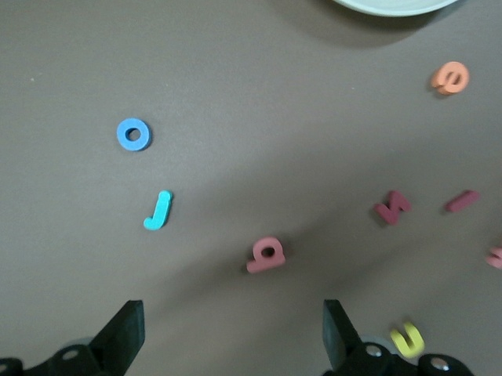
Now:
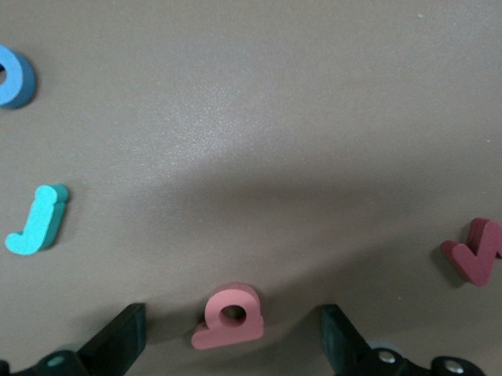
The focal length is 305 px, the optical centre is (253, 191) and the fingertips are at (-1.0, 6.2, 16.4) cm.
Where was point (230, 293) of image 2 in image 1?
[266, 240]
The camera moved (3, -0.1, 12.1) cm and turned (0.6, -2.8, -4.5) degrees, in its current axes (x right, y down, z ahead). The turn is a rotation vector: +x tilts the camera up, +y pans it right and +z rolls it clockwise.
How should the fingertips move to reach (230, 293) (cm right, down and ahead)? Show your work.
Match in image 1: (266, 240)
Lens distortion: small
Without the rotation = (266, 240) rotated by (-0.6, 2.8, 4.5) degrees = (277, 245)
Shift in y = 245 - 293 = -48 px
Pixels from centre = 245 - 191 = 54 px
Depth = (focal length × move down - pixels from centre × move ahead) / shift = (305 × (-0.1) - 54 × 12.1) / (-48) = (-30.5 - 653.4) / (-48) = -683.9 / (-48) = 14.2 cm
Right of the camera = (x - centre x) × depth / focal length = (230 - 253) × 14.2 / 305 = -1.1 cm
Down from the camera = (y - centre y) × depth / focal length = (293 - 191) × 14.2 / 305 = 4.7 cm
Offset = (right, down, depth) - fingertips = (-1.1, 4.7, 14.2) - (-1.0, 6.2, 16.4) = (-0.1, -1.5, -2.2) cm
Between the fingers? maybe
